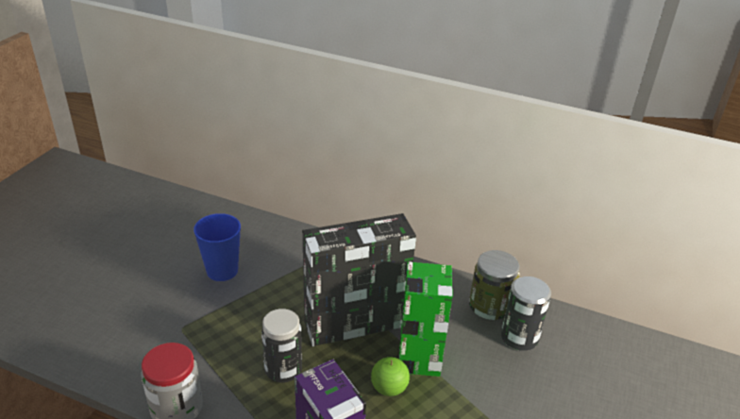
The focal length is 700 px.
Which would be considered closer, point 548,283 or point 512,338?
point 512,338

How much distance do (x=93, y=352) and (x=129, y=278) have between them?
183mm

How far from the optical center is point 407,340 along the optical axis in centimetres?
111.0

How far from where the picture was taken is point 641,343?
1.237 metres

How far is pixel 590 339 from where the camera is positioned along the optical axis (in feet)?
4.072

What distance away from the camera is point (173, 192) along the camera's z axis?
5.062ft

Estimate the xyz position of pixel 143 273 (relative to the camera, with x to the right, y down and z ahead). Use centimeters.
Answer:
(-43.4, 12.2, 133.2)

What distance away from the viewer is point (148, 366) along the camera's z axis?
1.013 m

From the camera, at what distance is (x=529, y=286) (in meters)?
1.166

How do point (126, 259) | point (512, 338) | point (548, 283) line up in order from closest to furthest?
point (512, 338), point (126, 259), point (548, 283)

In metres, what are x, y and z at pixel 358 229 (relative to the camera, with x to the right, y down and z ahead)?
(-0.019, 0.033, 1.122)

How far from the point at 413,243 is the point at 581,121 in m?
0.415

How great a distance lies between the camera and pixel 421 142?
1449mm

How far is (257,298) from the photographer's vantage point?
1.286 metres

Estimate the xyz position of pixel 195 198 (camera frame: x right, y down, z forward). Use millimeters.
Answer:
(-383, -24, 1529)

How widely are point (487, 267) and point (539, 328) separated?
0.135 m

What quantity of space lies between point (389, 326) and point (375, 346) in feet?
0.156

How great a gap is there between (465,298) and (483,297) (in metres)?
0.076

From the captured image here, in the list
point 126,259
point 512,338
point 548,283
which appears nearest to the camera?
point 512,338

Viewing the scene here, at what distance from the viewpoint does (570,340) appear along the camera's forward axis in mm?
1237

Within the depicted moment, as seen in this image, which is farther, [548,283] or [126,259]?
[548,283]

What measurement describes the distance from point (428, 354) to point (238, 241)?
41.4 cm
